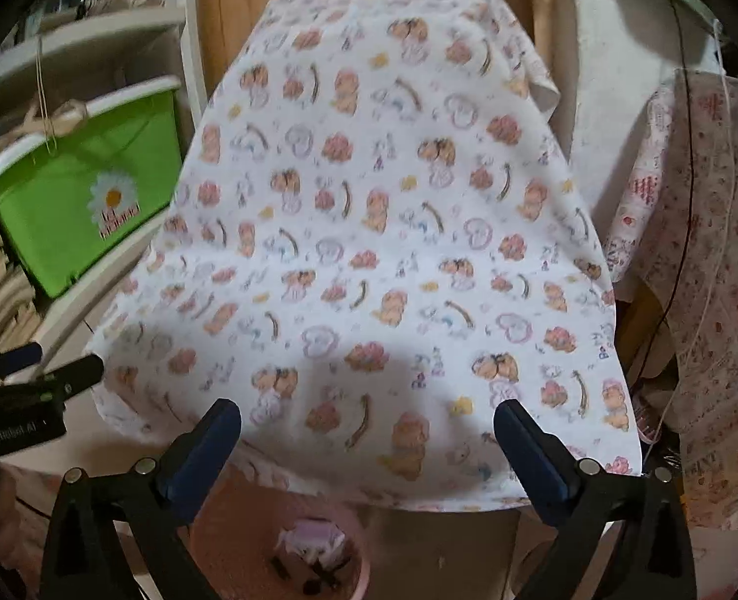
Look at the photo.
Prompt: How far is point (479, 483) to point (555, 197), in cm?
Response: Just about 26.3 cm.

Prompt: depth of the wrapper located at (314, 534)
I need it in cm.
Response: Estimated at 41.9 cm.

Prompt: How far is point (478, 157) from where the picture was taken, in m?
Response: It's 0.261 m away.

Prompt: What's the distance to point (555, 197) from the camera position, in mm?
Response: Close to 249 mm.

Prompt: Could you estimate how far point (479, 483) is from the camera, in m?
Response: Close to 0.151 m.

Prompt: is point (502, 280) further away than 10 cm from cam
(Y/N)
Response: Y

